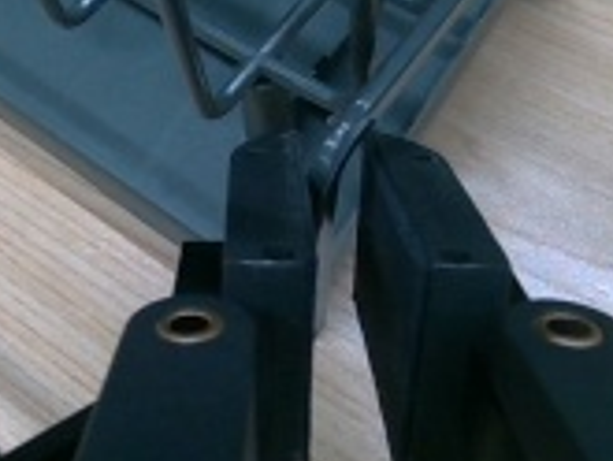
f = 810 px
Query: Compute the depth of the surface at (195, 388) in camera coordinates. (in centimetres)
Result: 6.2 cm.
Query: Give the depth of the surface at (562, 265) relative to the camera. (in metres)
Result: 0.147 m.
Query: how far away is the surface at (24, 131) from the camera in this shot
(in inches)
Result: 6.1 in.
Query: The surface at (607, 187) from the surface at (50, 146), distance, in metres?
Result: 0.105 m.
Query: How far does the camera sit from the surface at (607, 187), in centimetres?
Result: 15.3 cm.
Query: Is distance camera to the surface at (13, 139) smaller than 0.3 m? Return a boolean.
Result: True
